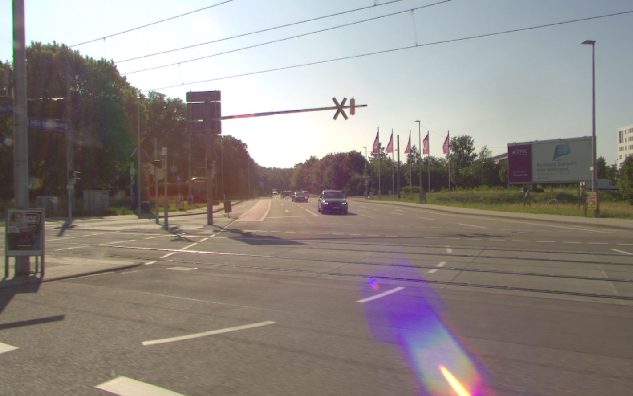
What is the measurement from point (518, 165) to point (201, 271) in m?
42.8

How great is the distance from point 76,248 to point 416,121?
131 ft

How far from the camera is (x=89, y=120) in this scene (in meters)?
49.2

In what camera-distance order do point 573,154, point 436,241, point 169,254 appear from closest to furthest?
point 169,254
point 436,241
point 573,154

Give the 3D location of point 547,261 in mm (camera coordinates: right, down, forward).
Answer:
(5367, 1407, 10138)

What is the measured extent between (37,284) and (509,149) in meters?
45.8

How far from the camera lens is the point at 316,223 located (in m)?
21.4

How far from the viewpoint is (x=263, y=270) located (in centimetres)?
941

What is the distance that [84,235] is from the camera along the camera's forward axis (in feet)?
57.3

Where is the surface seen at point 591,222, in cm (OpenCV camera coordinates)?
(1279, 107, 2028)

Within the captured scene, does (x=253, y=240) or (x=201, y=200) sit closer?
(x=253, y=240)

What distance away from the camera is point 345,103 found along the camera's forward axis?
22856mm

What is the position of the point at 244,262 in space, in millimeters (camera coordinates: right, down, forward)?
(-1742, 1477, 10564)

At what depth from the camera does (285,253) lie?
11.9m

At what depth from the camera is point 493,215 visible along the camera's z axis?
27918 mm

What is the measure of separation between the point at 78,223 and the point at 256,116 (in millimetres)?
11764

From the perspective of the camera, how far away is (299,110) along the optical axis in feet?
73.3

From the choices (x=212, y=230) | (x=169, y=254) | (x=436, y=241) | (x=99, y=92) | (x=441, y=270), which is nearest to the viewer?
(x=441, y=270)

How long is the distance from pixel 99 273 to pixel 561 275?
9.15 meters

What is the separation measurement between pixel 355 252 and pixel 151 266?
5.23m

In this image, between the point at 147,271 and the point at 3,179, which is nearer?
the point at 147,271

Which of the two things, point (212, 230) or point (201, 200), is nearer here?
point (212, 230)

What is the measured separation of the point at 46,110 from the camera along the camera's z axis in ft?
157
